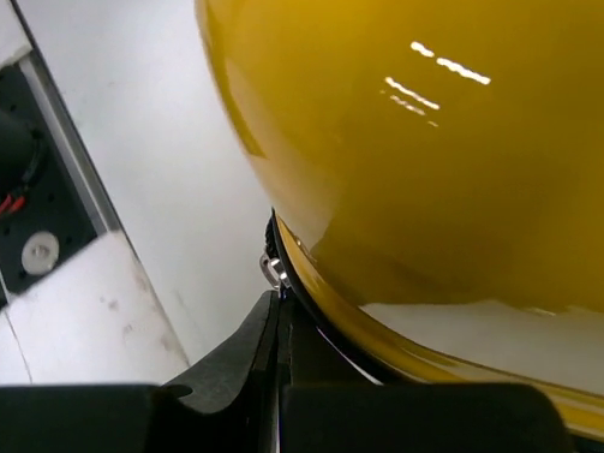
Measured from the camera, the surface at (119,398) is 33 millimetres away.
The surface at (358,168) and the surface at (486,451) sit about 53 millimetres from each other.
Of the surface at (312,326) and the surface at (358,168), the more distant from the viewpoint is the surface at (312,326).
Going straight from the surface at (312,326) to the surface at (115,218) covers 246 millimetres.
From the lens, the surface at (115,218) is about 319 millimetres away.
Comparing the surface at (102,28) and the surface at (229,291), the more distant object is the surface at (102,28).
